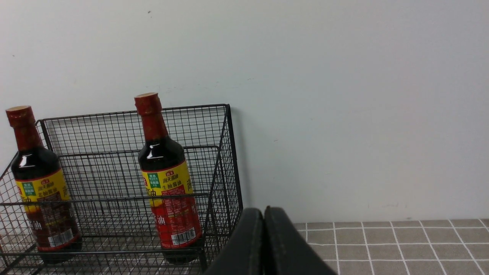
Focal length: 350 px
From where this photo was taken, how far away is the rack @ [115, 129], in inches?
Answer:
25.0 inches
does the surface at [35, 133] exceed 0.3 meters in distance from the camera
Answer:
Yes
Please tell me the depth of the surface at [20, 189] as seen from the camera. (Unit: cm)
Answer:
51.9 centimeters
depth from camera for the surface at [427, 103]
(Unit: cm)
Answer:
54.4 centimeters
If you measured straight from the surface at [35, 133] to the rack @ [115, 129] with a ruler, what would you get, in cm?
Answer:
13.5 centimeters
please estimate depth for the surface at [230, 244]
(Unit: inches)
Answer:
3.5 inches
